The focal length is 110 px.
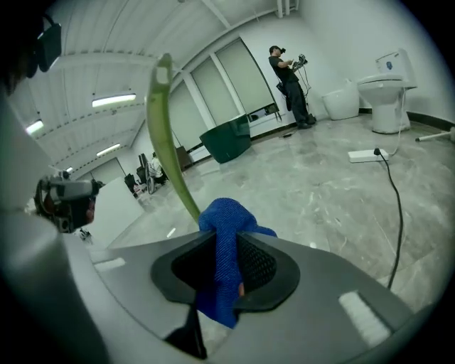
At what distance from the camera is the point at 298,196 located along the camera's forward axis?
0.39 m

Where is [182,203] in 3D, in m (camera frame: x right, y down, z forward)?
(-0.393, 0.218, 0.880)

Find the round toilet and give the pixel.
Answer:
[342, 100]

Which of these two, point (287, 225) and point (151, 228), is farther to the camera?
point (151, 228)

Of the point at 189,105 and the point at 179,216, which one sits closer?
the point at 179,216

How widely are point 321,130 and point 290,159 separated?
0.84m

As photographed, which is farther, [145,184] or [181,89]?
[145,184]

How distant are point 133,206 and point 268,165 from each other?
161.7cm

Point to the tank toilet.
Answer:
[387, 88]

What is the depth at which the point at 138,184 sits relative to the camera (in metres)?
3.99

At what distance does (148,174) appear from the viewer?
2.40 metres

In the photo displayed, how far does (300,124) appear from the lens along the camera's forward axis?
140.8 cm

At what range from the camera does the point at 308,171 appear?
487 mm

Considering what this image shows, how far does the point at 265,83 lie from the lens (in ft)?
5.99

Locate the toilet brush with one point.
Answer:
(164,135)

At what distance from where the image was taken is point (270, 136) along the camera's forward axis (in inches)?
76.52

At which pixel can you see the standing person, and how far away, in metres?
[289, 85], 1.188 metres

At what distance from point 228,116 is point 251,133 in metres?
0.77

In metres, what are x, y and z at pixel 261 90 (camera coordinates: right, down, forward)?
(0.764, -1.958, 1.939)

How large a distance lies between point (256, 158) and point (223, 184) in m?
0.47

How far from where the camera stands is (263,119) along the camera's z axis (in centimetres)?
213.7
